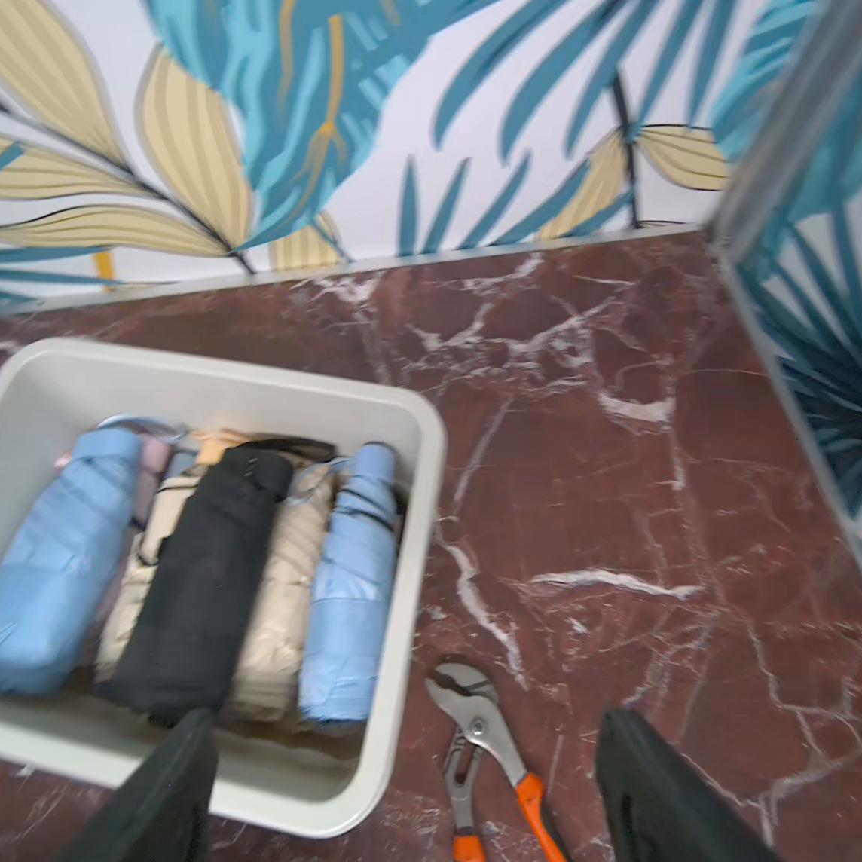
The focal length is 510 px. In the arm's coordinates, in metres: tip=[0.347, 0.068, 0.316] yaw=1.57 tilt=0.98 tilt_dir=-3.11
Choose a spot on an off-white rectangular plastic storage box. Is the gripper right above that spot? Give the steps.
Off-white rectangular plastic storage box: pixel (293, 789)
Going straight down, the gripper lands at: (429, 747)
Gap right in the image ~ -0.064 m
Gap up in the image ~ -0.018 m
Image right, in the arm's axes = (cos(yaw), sin(yaw)) = (cos(1.57), sin(1.57)) = (0.001, 1.000)
Image up, in the arm's axes = (-sin(yaw), cos(yaw)) = (-1.000, 0.001)
Move = gap right * image right + gap up * image up = -0.064 * (0.001, 1.000) + (-0.018) * (-1.000, 0.001) = (0.018, -0.064) m
Target = tip + move = (0.347, 0.068) + (0.018, -0.064) = (0.365, 0.004) m
Length of the move = sqrt(0.018**2 + (-0.064)**2) = 0.066 m
Lined up (within 0.02 m)? 0.066 >= 0.02, so no
